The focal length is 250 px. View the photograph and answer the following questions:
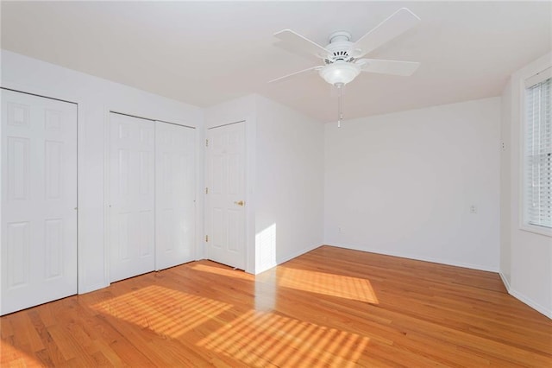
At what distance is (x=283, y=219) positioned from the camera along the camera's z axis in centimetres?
408

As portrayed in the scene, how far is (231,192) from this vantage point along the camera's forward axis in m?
3.81

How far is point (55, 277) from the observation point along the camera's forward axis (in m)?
2.70

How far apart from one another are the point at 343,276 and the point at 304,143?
7.65ft

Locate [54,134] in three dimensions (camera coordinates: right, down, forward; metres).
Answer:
(-2.36, -0.53, 2.71)

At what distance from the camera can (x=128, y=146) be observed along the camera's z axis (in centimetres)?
333

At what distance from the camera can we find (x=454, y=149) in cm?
394

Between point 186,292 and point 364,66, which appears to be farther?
point 186,292

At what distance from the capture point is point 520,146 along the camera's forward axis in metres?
2.78

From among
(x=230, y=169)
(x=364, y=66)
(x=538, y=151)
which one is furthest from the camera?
(x=230, y=169)

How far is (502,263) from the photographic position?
343cm

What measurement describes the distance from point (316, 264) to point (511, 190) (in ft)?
8.63

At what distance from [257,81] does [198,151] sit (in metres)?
1.64

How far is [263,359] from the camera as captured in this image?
1.83m

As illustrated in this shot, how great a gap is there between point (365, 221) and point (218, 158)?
2903 mm

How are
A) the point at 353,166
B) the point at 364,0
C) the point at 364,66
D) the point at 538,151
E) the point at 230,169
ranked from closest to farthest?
the point at 364,0, the point at 364,66, the point at 538,151, the point at 230,169, the point at 353,166

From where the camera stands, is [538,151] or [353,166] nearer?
[538,151]

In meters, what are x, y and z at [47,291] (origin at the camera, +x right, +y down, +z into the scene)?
(-2.38, 1.12, 2.64)

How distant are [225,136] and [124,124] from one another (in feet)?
4.38

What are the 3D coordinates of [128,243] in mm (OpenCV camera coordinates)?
(-1942, 780, 3352)

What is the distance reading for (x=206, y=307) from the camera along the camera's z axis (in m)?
2.58

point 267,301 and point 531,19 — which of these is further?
point 267,301

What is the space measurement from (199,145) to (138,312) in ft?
8.25
